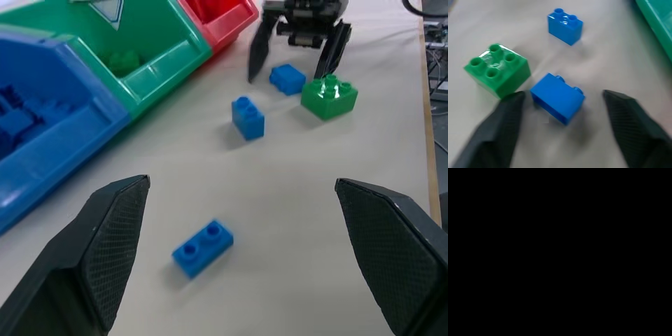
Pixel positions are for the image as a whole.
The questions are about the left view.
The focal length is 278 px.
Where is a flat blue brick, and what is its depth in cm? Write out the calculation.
Pixel: (202, 247)
Edges: (180, 267), (226, 228)
Span in pixels = sqrt((226 - 180)^2 + (267 - 228)^2) = 60 px
Actual span ≈ 3.2 cm
Depth = focal length * actual span / span in pixels = 278 * 3.2 / 60 = 14.8 cm
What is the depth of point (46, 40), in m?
0.195
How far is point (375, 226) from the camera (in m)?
0.078
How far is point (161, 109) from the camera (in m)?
0.268
